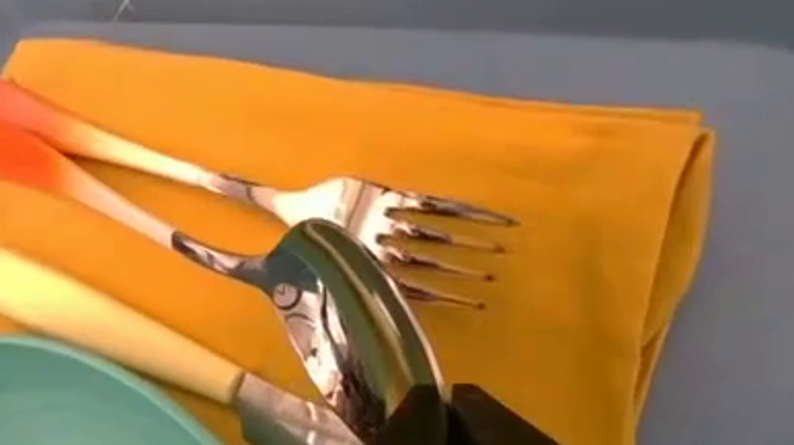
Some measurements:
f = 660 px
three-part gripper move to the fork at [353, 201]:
1 inch left; 1 inch up; 3 inches forward
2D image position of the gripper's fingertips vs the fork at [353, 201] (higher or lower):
lower
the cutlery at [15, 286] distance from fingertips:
6 inches
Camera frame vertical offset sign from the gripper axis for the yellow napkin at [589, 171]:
up
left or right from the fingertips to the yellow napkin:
right
